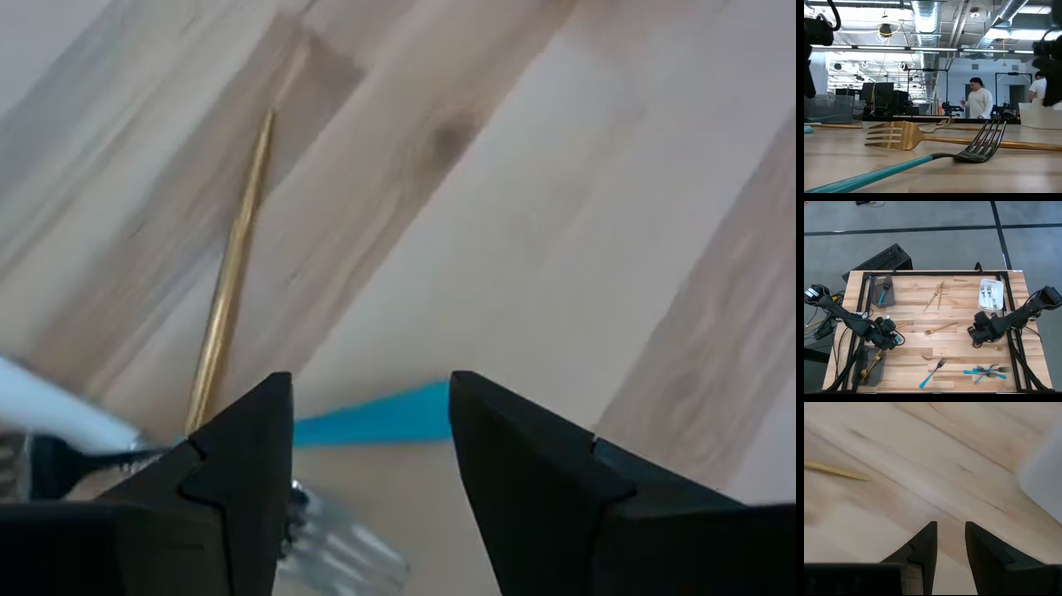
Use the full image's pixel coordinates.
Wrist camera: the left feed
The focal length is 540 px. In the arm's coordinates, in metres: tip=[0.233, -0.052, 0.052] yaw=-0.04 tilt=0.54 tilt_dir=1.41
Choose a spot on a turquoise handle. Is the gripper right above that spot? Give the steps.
Turquoise handle: pixel (369, 416)
Spot straight below the gripper: (341, 398)
Error right in the picture: about 0.008 m
Error up in the picture: about -0.005 m
Picture right, in the arm's axes = (cos(yaw), sin(yaw)) = (cos(-0.04), sin(-0.04)) = (0.999, -0.040)
Picture up, in the arm's axes = (-sin(yaw), cos(yaw)) = (0.040, 0.999)
Move = error right * picture right + error up * picture up = 0.008 * (0.999, -0.040) + (-0.005) * (0.040, 0.999) = (0.008, -0.005) m
New position = tip + move = (0.233, -0.052) + (0.008, -0.005) = (0.241, -0.057) m
Length of the move = sqrt(0.008^2 + (-0.005)^2) = 0.009 m
Lined up (within 0.02 m)? 0.009 < 0.02, so yes
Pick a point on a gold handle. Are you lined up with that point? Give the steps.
Gold handle: pixel (233, 267)
Spot straight below the gripper: (341, 398)
Error right in the picture: about -0.035 m
Error up in the picture: about 0.044 m
Picture right, in the arm's axes = (cos(yaw), sin(yaw)) = (cos(-0.04), sin(-0.04)) = (0.999, -0.040)
Picture up, in the arm's axes = (-sin(yaw), cos(yaw)) = (0.040, 0.999)
Move = error right * picture right + error up * picture up = -0.035 * (0.999, -0.040) + 0.044 * (0.040, 0.999) = (-0.033, 0.045) m
New position = tip + move = (0.233, -0.052) + (-0.033, 0.045) = (0.200, -0.007) m
Length of the move = sqrt((-0.033)^2 + 0.045^2) = 0.056 m
Lined up (within 0.02 m)? 0.056 >= 0.02, so no
